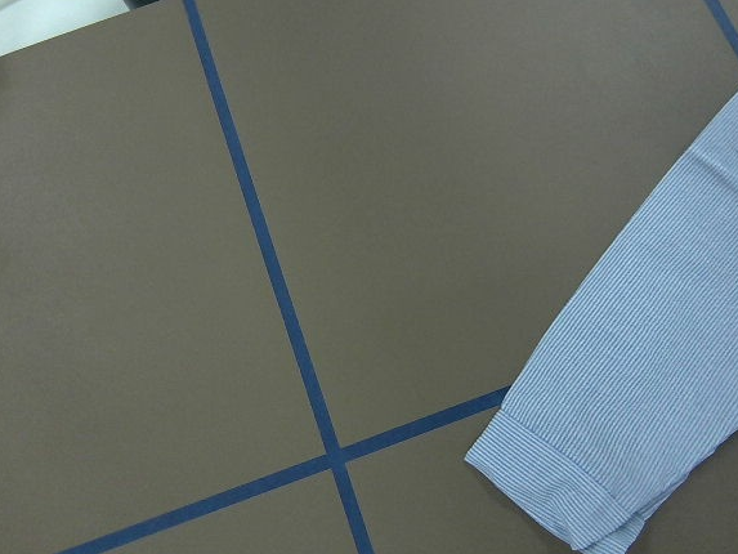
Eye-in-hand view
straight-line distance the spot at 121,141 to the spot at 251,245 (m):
0.140
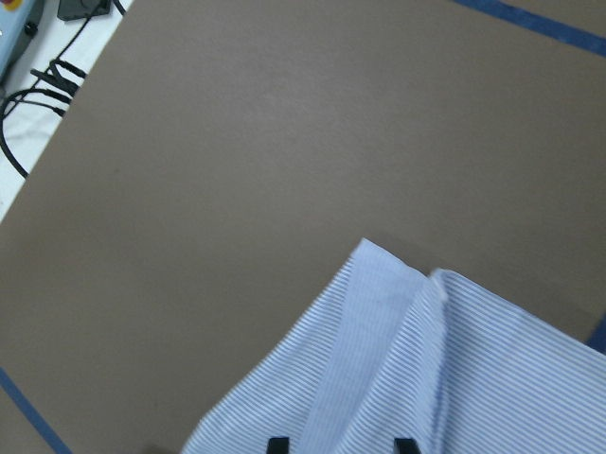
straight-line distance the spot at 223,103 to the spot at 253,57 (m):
0.039
